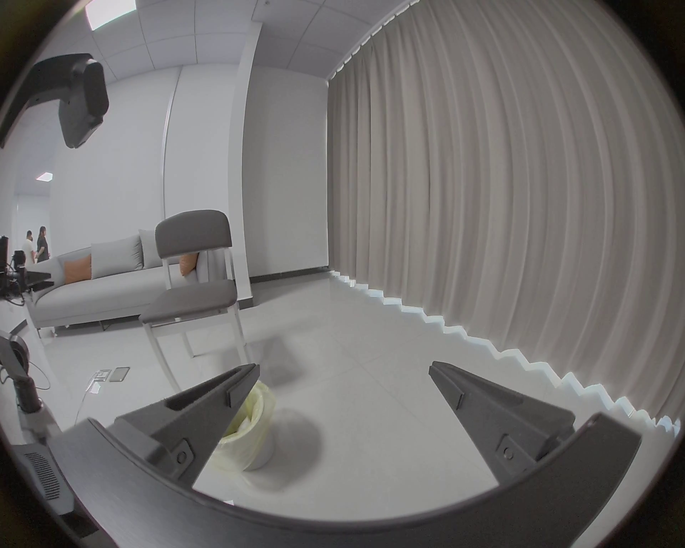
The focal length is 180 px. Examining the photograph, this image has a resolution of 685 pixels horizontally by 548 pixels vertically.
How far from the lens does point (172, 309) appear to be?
0.499 meters

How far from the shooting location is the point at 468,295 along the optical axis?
40.17 inches

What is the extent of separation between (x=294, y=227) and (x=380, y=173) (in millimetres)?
1268

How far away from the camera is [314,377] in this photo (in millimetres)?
808

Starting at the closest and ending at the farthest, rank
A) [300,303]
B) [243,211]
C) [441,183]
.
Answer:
[441,183] → [300,303] → [243,211]

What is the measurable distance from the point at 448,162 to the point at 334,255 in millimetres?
1748

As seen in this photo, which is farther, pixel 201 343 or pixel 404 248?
pixel 404 248

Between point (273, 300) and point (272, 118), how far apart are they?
221.6cm

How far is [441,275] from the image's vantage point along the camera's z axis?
1202mm

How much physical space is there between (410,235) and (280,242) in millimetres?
1602

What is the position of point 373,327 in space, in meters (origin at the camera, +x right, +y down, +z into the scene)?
(0.214, 0.364, 1.239)

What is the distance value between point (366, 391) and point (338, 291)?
129.8 centimetres

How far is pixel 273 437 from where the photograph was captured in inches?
19.58

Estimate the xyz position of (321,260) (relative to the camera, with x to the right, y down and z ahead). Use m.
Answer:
(-0.293, -0.206, 2.617)

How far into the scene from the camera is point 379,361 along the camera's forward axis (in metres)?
0.911

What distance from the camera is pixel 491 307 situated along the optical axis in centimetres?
87.7

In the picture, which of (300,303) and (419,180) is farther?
(300,303)

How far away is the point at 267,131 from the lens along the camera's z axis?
1834mm

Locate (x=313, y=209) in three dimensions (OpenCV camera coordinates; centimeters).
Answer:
(-39.1, -87.2, 238.9)

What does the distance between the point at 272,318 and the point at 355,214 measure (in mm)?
1335

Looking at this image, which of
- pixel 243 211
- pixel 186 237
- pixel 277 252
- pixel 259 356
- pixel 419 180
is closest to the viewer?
pixel 186 237

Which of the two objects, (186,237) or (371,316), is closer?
(186,237)

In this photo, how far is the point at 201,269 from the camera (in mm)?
1237
